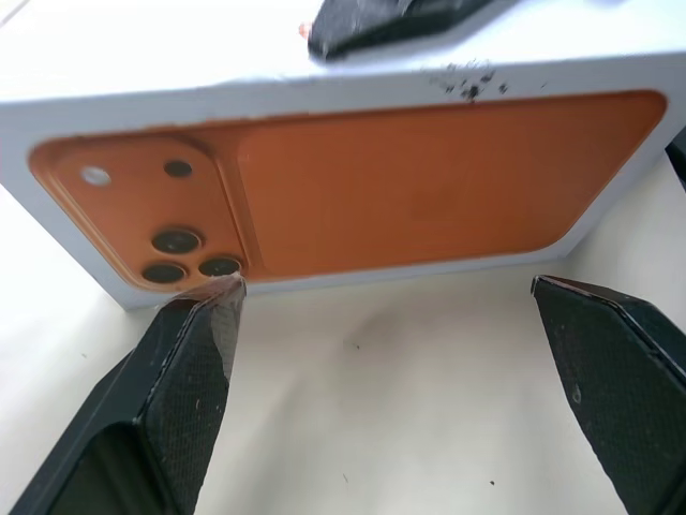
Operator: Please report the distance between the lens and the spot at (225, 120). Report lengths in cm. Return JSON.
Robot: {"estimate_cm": 8.8}
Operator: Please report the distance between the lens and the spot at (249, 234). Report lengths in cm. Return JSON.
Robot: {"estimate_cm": 11.7}
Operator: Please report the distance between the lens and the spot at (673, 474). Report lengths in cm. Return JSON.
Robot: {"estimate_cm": 6.0}
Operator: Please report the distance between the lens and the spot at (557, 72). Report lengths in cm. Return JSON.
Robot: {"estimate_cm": 8.7}
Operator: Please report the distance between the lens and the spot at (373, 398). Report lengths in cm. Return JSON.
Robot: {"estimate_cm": 13.2}
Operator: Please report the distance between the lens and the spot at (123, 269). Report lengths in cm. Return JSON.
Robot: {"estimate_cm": 12.6}
